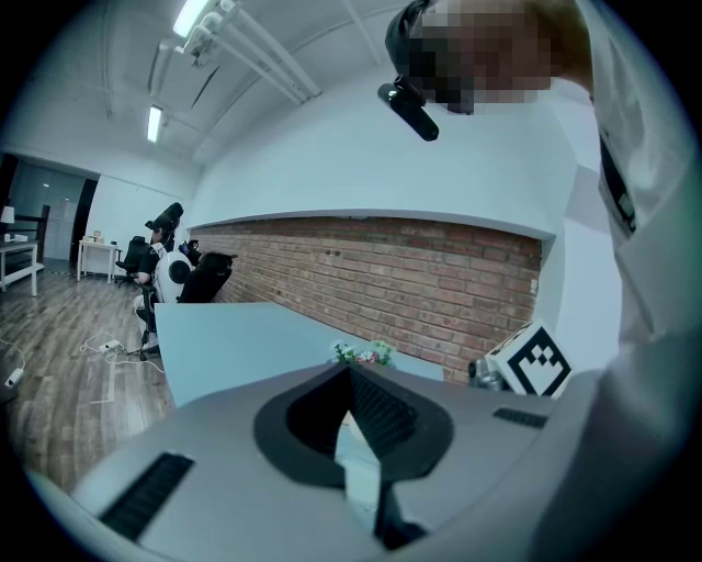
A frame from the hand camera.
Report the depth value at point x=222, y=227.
194.5 cm
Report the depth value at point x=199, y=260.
93.9 cm
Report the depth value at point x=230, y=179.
168.2 cm
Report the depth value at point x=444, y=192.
60.4 cm
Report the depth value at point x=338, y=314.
95.4 cm
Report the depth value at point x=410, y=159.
67.7 cm
